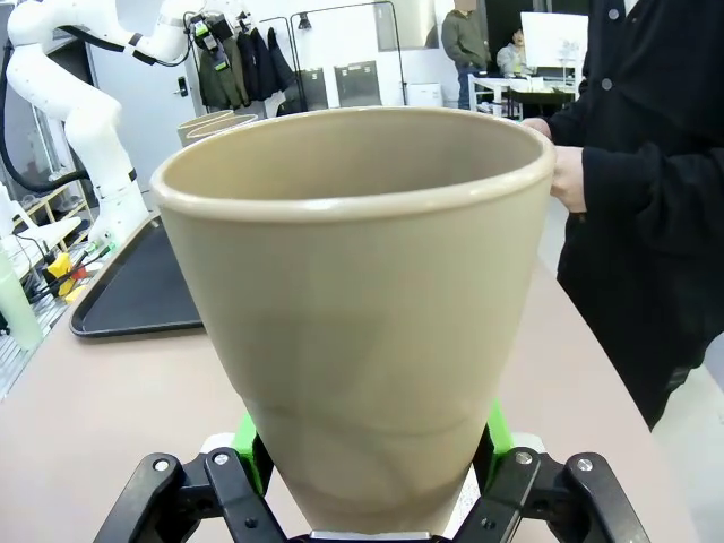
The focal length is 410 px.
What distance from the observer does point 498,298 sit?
0.067 meters

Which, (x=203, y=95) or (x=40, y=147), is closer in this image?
(x=40, y=147)

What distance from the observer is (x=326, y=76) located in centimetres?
376.4

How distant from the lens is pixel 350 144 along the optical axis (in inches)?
4.39

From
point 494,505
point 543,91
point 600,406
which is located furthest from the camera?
point 543,91

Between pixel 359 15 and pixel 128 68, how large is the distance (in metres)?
2.388

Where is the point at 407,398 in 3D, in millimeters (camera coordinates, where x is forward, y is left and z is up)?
(73, -8, -20)

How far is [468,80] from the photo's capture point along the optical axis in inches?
123.55

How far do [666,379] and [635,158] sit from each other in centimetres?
33.1

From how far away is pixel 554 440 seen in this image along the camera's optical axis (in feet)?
0.767

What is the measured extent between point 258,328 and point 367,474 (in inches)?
1.90

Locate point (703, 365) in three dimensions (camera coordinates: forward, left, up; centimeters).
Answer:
(124.2, -138.2, -32.0)

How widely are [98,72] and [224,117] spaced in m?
4.165

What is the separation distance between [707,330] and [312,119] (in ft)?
1.799

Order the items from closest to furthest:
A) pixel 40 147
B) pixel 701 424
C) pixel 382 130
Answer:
pixel 382 130
pixel 701 424
pixel 40 147

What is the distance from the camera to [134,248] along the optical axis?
1.857 feet

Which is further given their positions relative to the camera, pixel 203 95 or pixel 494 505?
pixel 203 95

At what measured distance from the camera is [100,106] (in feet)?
2.325

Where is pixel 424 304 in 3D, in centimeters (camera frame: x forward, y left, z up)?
(6.1, -0.9, -0.3)

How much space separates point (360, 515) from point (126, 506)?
0.210 feet

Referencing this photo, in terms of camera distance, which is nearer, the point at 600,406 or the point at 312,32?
the point at 600,406

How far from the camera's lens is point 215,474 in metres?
0.091

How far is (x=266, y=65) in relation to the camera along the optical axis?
132.24 inches
